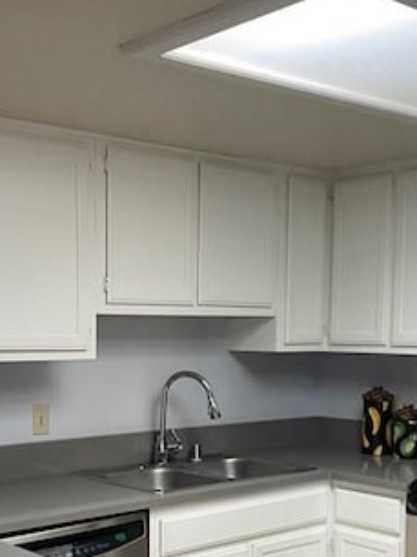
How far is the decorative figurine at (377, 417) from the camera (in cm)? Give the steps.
Edge pixels: (378, 386), (376, 456)
Real size ≈ 30.9 cm
Size in the image = √((378 - 376)² + (456 - 386)²) = 70 px
Focal length ≈ 850 px
Depth = focal length · real size / size in the image = 850 · 30.9 / 70 = 375.2 cm
